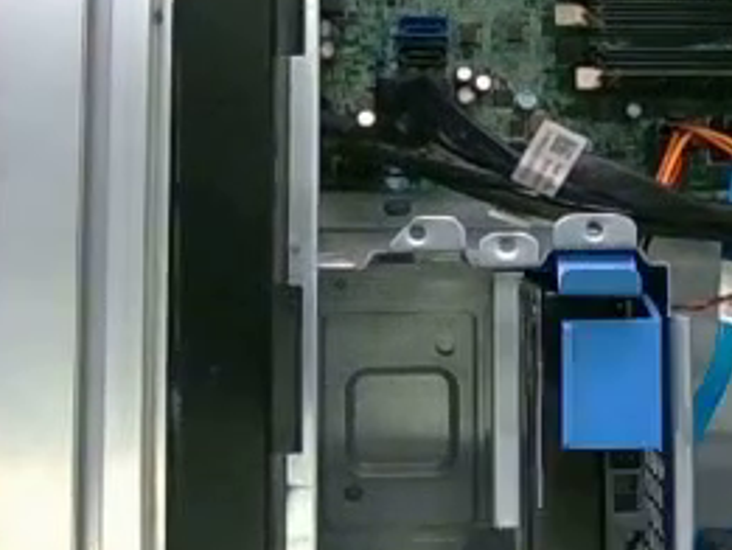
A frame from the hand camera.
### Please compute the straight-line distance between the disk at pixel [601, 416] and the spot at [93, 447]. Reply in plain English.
About 8.8 inches.

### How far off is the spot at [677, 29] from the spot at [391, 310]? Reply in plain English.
5.3 inches or so.

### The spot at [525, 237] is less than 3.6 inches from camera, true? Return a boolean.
False

